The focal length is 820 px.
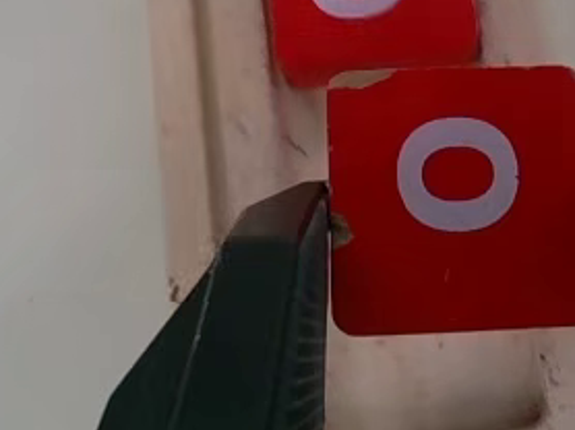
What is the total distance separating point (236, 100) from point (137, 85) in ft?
0.056

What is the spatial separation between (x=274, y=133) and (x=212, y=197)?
1.4cm

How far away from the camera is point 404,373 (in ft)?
0.399

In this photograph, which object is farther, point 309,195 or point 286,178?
point 286,178

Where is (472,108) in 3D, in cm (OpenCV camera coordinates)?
(2.2, -1.3, 9.5)

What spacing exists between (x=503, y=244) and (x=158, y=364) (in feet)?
0.143

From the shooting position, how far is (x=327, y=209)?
96mm

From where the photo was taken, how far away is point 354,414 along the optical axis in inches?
4.80

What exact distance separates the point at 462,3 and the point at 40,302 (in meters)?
0.080

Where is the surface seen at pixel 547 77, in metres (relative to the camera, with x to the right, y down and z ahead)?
(0.031, -0.016, 0.094)

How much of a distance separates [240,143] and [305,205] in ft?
0.140

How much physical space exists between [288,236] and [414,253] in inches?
0.83

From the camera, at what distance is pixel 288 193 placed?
9.6 centimetres

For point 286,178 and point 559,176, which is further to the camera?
point 286,178

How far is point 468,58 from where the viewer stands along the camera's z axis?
0.395ft

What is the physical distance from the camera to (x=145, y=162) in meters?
0.134

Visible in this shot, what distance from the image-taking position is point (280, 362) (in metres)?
0.067

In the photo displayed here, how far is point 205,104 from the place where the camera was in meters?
0.133

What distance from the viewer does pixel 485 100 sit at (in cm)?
9.5

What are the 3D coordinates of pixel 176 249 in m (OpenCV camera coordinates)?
(-0.016, 0.005, 0.130)
